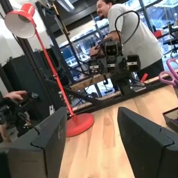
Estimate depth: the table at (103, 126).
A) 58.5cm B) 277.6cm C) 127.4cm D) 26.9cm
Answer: A)
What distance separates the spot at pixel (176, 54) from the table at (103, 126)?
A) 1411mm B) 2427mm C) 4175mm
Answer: C)
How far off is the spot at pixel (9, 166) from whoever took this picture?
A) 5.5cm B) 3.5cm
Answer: B)
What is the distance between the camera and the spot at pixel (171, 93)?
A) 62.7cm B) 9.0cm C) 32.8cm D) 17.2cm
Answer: A)
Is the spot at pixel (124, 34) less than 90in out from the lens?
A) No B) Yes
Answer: B)
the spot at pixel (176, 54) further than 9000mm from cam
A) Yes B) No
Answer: B)
